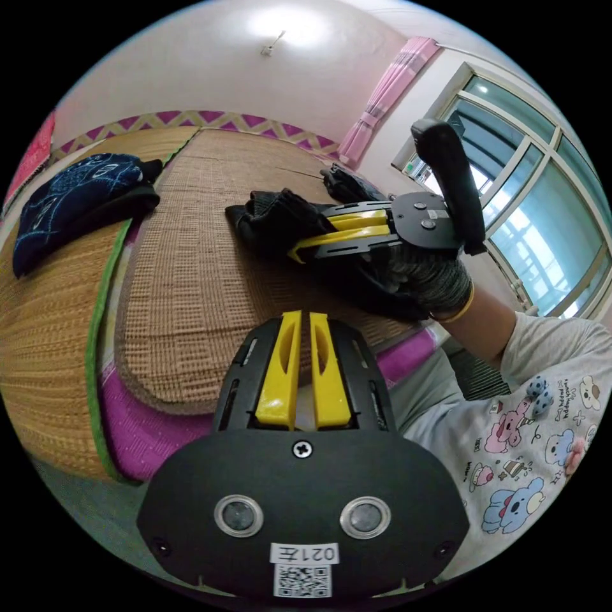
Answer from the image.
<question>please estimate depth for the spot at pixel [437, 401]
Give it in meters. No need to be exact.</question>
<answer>0.42</answer>
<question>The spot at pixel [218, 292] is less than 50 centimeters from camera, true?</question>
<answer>Yes.</answer>
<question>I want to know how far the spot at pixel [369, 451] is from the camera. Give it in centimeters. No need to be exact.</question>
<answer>4</answer>
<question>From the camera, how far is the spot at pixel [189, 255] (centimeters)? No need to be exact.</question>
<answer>23</answer>
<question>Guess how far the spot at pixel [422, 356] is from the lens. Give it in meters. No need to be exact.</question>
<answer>0.32</answer>
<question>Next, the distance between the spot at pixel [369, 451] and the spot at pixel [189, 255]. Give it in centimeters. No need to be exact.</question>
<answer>30</answer>
